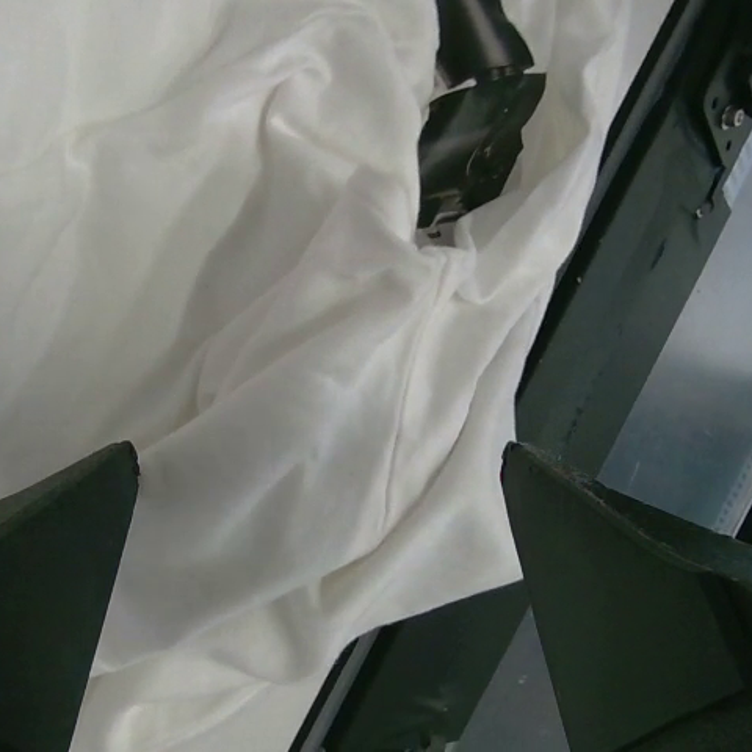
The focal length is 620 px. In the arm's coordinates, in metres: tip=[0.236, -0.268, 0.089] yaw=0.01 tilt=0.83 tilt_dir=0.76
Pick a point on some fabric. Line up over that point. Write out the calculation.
Fabric: pixel (113, 220)
Going straight down, the gripper lands at: (279, 434)
Offset right in the picture: about -0.017 m
Offset up in the picture: about 0.052 m
Picture right, in the arm's axes = (cos(yaw), sin(yaw)) = (cos(0.01), sin(0.01)) = (1.000, 0.010)
Picture up, in the arm's axes = (-sin(yaw), cos(yaw)) = (-0.010, 1.000)
Move = offset right * picture right + offset up * picture up = -0.017 * (1.000, 0.010) + 0.052 * (-0.010, 1.000) = (-0.018, 0.052) m
Target = tip + move = (0.236, -0.268) + (-0.018, 0.052) = (0.218, -0.216) m
Distance to move = sqrt((-0.018)^2 + 0.052^2) = 0.055 m
Lined up before the move (within 0.02 m)? 0.055 >= 0.02, so no
